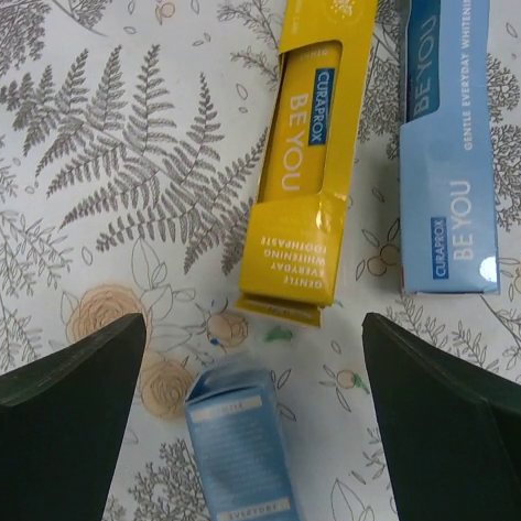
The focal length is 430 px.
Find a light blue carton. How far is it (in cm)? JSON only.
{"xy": [447, 195], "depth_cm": 15.4}
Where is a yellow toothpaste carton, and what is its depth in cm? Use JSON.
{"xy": [297, 215], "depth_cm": 16.3}
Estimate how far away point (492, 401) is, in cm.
7.5
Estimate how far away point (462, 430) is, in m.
0.077
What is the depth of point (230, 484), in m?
0.157
